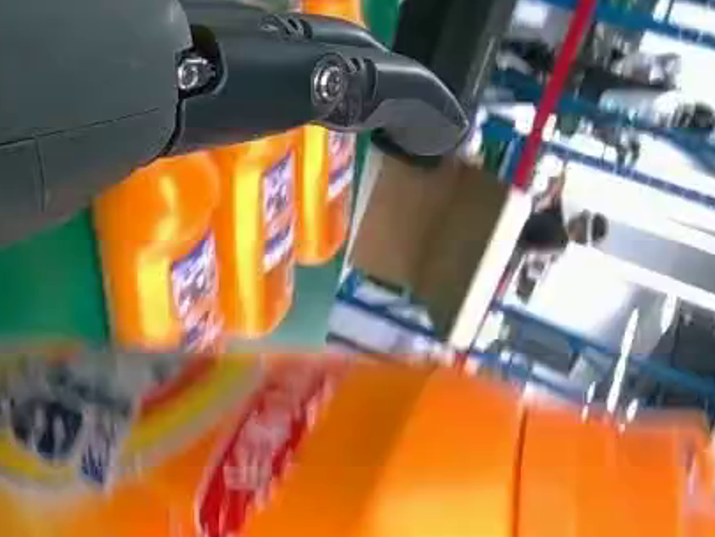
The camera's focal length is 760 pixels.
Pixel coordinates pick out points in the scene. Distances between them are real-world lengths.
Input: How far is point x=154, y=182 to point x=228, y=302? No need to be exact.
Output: 17 centimetres.
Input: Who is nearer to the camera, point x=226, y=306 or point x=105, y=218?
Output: Point x=105, y=218.
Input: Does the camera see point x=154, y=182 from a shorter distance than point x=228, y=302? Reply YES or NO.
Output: YES.
